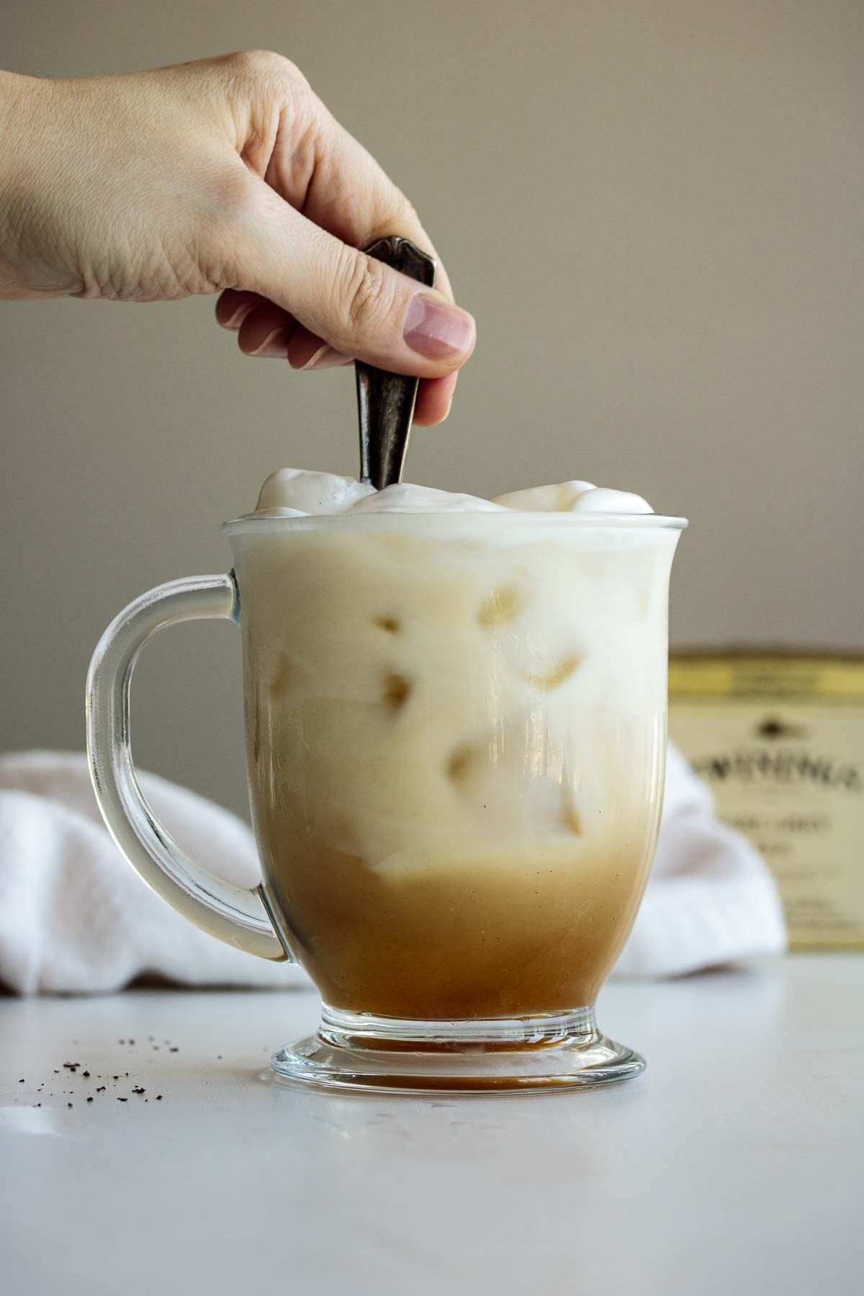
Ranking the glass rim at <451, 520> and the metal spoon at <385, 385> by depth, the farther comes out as the metal spoon.
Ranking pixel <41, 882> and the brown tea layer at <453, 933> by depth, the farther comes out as pixel <41, 882>.
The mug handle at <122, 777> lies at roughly 46.2 cm from the camera.
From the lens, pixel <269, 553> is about 42.9 cm away.
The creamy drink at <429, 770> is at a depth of 41.5 cm.
